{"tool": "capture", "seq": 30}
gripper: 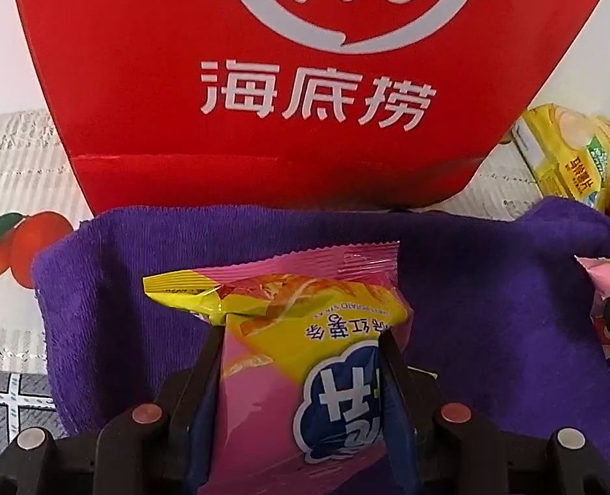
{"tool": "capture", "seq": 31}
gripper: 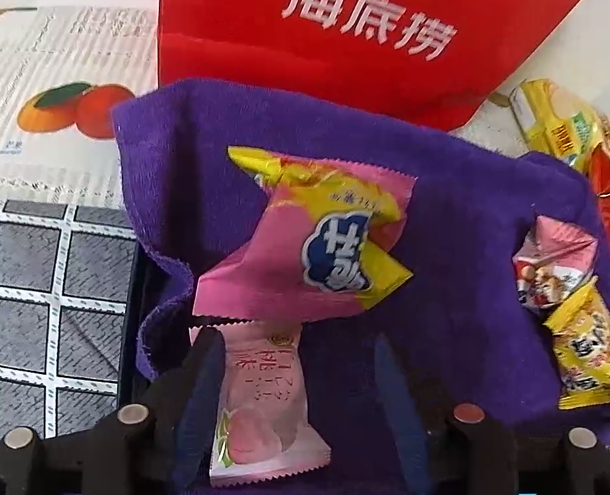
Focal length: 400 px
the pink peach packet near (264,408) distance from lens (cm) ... 15.0
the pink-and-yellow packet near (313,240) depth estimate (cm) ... 14.7
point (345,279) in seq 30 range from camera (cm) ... 12.5
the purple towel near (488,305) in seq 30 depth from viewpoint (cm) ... 20.8
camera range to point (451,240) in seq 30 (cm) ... 20.1
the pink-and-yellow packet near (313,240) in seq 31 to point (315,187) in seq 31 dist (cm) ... 2.3
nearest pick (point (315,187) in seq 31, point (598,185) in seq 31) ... point (315,187) in seq 31
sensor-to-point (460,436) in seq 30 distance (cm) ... 6.7
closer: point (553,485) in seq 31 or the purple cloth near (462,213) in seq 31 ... point (553,485) in seq 31
